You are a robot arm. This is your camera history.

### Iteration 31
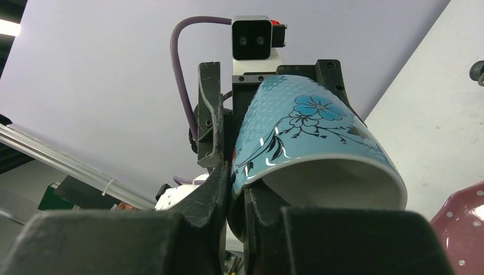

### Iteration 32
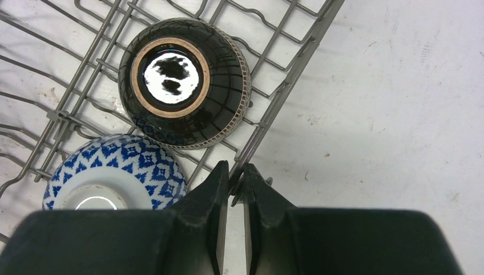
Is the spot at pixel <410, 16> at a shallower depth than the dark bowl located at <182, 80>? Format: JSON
{"value": false}

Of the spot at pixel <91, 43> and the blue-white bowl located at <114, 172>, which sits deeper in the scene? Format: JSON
{"value": "spot at pixel <91, 43>"}

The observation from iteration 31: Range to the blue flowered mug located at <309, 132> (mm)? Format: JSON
{"value_mm": 108}

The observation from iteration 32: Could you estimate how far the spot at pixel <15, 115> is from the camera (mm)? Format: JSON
{"value_mm": 234}

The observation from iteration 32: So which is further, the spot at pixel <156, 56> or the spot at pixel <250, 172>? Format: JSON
{"value": "spot at pixel <156, 56>"}

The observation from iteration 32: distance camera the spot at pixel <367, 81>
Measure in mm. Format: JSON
{"value_mm": 235}

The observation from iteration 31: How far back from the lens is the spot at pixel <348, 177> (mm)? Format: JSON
{"value_mm": 142}

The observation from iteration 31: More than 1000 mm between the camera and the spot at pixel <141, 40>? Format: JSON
{"value": false}

